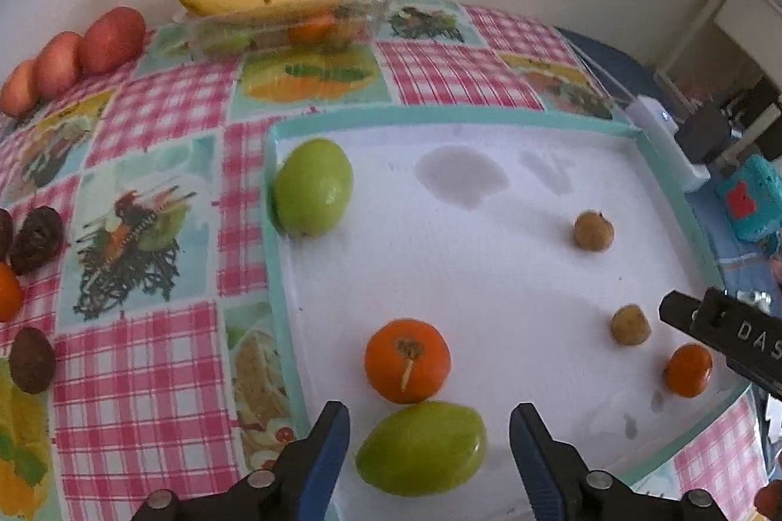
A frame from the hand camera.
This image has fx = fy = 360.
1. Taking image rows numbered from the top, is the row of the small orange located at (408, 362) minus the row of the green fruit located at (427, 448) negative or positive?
negative
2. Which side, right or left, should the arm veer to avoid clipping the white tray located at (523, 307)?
left
